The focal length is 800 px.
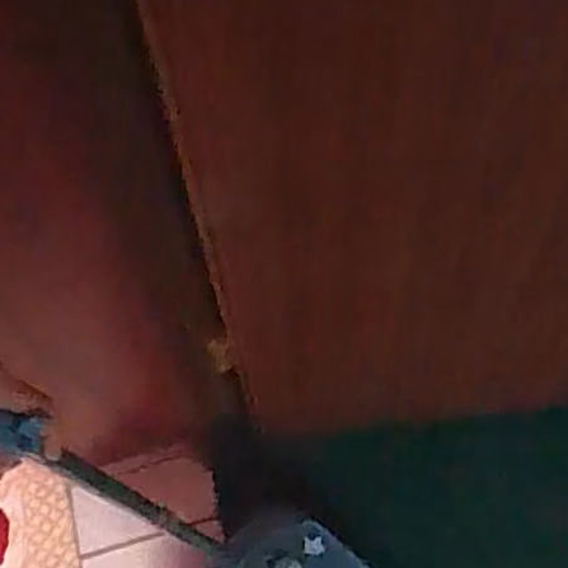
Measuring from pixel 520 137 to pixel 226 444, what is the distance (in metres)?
0.699

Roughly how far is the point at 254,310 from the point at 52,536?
0.522 m

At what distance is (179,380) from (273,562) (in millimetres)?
270

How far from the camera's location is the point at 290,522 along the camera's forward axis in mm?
1075

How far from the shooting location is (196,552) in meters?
1.098

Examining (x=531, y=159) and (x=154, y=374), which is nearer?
(x=531, y=159)

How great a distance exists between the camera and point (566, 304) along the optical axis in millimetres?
854

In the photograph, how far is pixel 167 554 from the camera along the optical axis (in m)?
1.113

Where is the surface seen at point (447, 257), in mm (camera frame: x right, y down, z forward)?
(162, -26, 787)

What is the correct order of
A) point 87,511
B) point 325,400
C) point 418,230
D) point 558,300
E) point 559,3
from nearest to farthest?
point 559,3
point 418,230
point 558,300
point 325,400
point 87,511

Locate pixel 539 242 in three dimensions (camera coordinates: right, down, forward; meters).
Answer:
(0.250, -0.041, 0.773)

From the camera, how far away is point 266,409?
3.418ft

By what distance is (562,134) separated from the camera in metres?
0.630

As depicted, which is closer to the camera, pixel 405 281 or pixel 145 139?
pixel 145 139

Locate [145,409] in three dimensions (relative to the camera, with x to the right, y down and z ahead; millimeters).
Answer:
(-189, 173, 1120)

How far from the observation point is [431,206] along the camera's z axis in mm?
720

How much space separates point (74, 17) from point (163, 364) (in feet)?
2.028

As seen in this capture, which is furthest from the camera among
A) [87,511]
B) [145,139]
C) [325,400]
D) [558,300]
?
[87,511]

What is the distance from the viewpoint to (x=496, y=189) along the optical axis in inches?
27.91

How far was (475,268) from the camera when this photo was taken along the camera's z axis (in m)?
0.803

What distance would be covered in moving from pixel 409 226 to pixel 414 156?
0.346 feet

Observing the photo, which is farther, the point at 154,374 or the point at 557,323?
the point at 154,374

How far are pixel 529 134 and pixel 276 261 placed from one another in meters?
0.279
